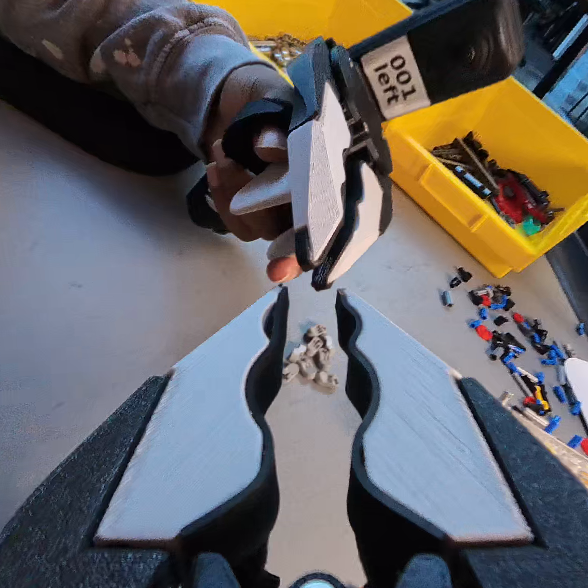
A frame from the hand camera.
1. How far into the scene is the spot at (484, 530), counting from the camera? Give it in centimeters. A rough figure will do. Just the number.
6
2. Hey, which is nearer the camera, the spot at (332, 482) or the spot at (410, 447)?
spot at (410, 447)
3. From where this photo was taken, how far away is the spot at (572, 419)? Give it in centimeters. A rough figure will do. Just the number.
34
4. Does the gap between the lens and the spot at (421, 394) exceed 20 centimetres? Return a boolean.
False
